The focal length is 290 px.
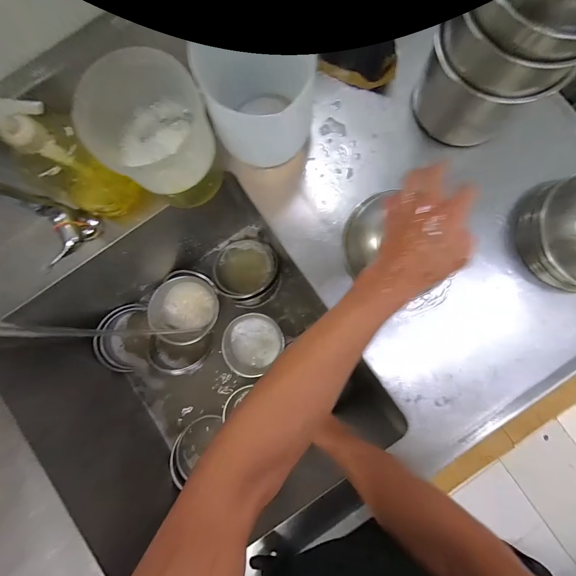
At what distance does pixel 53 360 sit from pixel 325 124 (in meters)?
0.704

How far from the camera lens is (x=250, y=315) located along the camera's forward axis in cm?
74.8

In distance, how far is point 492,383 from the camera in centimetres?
43.3

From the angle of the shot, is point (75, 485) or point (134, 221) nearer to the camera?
point (134, 221)

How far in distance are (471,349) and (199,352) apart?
2.015 feet

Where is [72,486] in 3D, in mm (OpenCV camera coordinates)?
(-409, 376, 542)

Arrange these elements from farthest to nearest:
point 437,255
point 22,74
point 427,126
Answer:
point 427,126
point 22,74
point 437,255

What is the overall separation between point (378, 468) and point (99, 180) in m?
0.552

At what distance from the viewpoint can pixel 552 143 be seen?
0.452 meters

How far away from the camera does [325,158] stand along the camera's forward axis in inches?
18.37

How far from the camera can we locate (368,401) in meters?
0.548

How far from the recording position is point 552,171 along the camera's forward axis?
45.0cm

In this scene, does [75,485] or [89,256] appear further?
[75,485]

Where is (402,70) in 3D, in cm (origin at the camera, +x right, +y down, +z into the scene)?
(19.2, -36.6, 48.0)

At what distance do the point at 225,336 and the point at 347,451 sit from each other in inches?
16.73

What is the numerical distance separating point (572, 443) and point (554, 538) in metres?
0.388

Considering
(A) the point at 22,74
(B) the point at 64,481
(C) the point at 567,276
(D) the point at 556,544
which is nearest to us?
(A) the point at 22,74

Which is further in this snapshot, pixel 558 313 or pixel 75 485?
pixel 75 485

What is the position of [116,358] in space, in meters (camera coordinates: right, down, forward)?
(-0.443, 0.182, 0.736)

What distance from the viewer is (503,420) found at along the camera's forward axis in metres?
0.417

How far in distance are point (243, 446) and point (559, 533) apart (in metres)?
1.752

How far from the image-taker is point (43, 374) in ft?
1.875

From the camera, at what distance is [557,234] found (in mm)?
396
